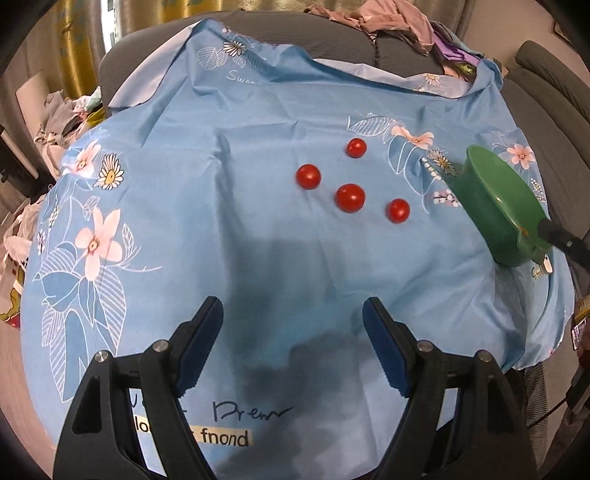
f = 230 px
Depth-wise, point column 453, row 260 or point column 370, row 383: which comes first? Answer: Point column 370, row 383
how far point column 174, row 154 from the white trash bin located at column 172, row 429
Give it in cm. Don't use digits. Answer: White trash bin not visible
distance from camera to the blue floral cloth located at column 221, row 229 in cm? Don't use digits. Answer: Eighteen centimetres
